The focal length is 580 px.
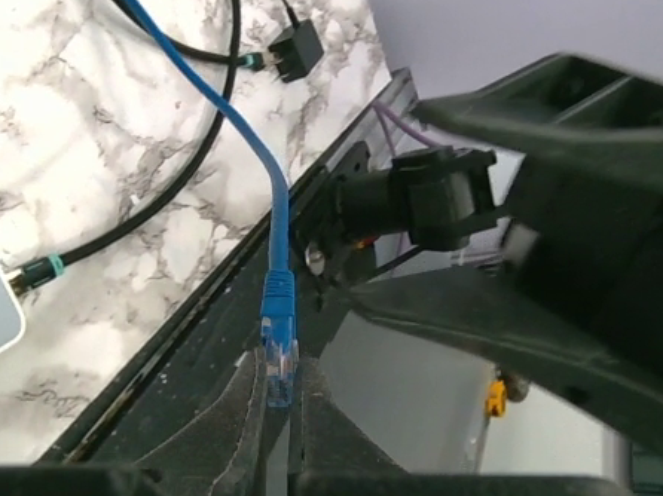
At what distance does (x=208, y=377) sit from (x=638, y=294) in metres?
0.279

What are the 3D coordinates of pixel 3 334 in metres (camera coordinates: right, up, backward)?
(-0.142, -0.037, -0.243)

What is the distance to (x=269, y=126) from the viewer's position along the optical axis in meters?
0.497

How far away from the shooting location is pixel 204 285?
399mm

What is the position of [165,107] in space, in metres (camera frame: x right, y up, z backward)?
(-0.109, 0.092, -0.388)

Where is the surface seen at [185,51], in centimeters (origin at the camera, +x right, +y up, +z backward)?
(-10.1, 13.5, -40.9)

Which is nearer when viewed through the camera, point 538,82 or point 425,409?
point 538,82

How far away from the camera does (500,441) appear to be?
2619 millimetres

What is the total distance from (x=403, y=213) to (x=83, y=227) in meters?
0.297

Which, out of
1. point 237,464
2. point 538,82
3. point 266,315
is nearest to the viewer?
point 237,464

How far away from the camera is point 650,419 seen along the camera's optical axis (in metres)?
0.182

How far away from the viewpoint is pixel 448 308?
7.39 inches

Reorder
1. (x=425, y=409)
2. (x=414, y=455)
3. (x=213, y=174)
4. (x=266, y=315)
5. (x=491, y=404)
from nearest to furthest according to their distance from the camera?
(x=266, y=315), (x=213, y=174), (x=414, y=455), (x=425, y=409), (x=491, y=404)

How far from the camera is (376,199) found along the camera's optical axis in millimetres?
541

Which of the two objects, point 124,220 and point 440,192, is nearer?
point 124,220

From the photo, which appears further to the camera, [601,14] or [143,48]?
[601,14]

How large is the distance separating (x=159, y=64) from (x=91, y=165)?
0.098m

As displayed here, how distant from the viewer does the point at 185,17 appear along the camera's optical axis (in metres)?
0.418

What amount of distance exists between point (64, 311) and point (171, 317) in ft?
0.264

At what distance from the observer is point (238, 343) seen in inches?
16.63

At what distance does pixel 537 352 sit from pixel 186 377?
0.253 m

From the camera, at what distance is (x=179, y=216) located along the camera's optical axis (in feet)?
1.262

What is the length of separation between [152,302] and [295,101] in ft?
0.863
